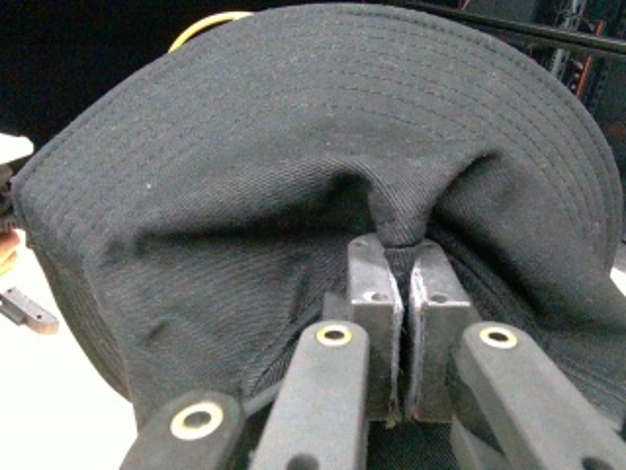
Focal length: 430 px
<question>Tell me how far into the scene the spot at (114, 449) sits, measured from the camera. Answer in m.</question>
<answer>0.327</answer>
<question>Does the spot at (411, 179) fall at a range of less than 0.2 meters from the camera?</question>
<answer>yes</answer>
<question>What's the as-the-crow-flies distance from the spot at (216, 290) to the spot at (495, 183) in m?</question>
<answer>0.068</answer>
<question>How far is the spot at (619, 93) beyond the spot at (495, 183) as seen from the camera in m?</question>
<answer>1.342</answer>
